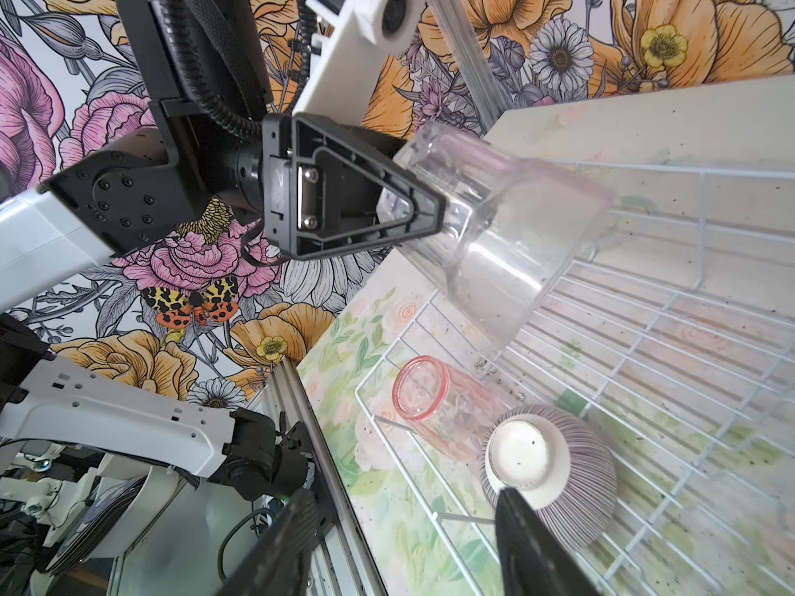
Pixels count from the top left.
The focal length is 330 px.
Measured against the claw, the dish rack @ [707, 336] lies right.
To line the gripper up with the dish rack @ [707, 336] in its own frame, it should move 274mm right and 62mm down.
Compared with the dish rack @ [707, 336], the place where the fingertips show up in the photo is lower.
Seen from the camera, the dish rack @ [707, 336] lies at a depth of 298mm.
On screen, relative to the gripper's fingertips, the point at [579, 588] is lower.
